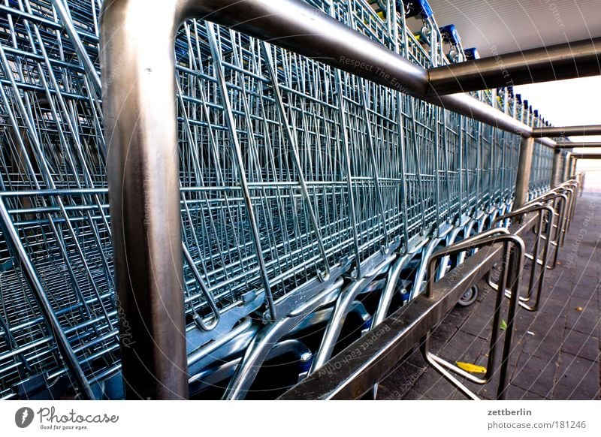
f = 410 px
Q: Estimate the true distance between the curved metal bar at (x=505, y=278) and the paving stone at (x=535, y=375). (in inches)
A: Straight line: 23.9in.
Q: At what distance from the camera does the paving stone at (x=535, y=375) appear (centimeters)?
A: Estimated at 146.6cm.
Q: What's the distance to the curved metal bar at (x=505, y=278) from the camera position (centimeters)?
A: Roughly 110.9cm from the viewpoint.
